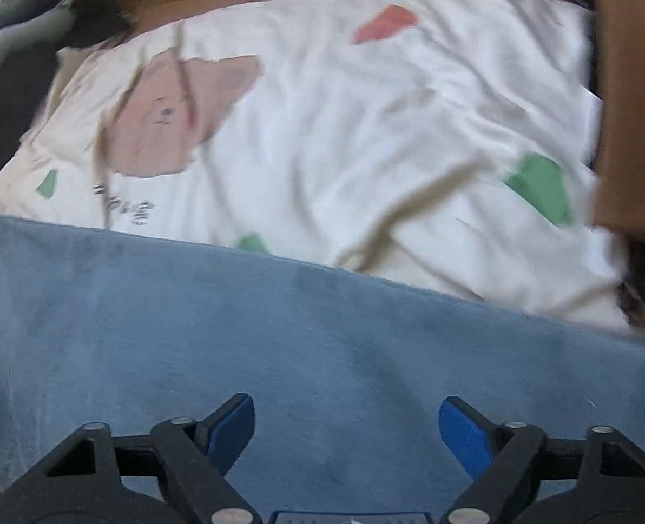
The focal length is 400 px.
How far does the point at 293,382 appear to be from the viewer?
0.726 ft

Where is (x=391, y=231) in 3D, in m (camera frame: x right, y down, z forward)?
(0.045, -0.021, 0.262)

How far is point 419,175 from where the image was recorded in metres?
0.274

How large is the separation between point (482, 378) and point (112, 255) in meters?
0.296

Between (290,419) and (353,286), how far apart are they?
0.281 ft

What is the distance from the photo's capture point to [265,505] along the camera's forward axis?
190 mm

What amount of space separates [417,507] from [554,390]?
0.316 ft

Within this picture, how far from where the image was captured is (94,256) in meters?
0.319

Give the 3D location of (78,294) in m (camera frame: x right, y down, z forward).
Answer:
(-0.216, 0.022, 0.310)

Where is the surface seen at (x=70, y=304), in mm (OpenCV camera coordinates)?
(-226, 31, 309)

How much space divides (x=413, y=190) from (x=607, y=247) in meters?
0.133

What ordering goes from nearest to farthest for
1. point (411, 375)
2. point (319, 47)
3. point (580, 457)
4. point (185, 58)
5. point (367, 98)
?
1. point (580, 457)
2. point (411, 375)
3. point (367, 98)
4. point (319, 47)
5. point (185, 58)

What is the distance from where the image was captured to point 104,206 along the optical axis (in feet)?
1.192

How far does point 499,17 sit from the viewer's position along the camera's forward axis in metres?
0.317

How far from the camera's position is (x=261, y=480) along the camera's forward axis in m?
0.197

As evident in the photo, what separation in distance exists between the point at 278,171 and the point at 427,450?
22.9cm

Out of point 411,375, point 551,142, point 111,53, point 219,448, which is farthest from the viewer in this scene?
point 111,53

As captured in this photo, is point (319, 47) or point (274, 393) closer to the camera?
point (274, 393)

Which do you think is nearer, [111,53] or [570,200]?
[570,200]

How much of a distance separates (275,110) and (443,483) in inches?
12.61

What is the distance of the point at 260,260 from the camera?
26.3cm

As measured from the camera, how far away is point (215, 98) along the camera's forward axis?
1.251 ft

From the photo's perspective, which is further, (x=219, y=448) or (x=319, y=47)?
(x=319, y=47)
